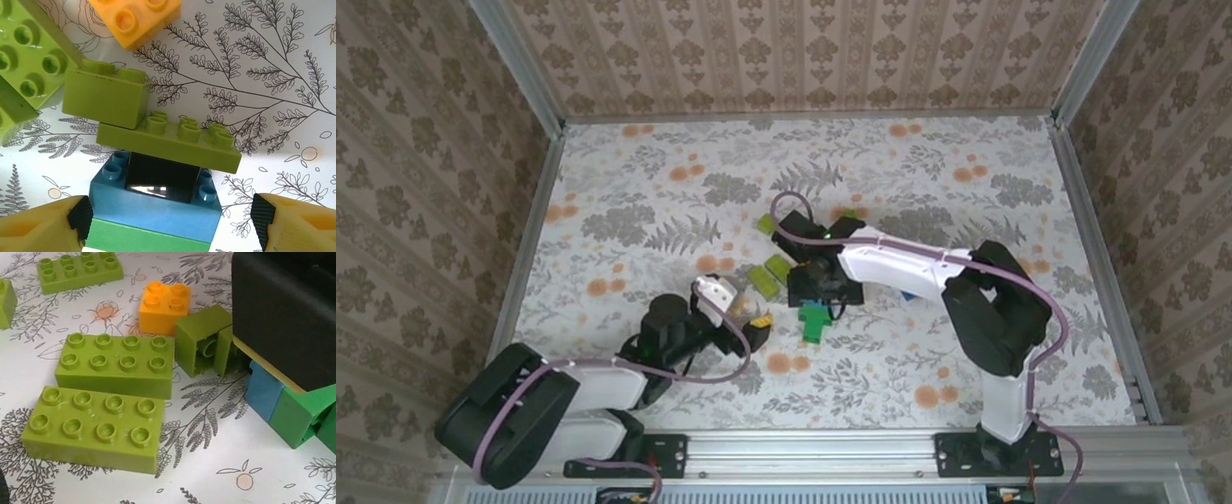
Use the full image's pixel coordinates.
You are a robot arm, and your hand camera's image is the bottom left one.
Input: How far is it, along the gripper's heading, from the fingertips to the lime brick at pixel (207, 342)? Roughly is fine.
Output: About 0.11 m along the axis.
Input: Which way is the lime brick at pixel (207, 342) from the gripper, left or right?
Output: The lime brick at pixel (207, 342)? right.
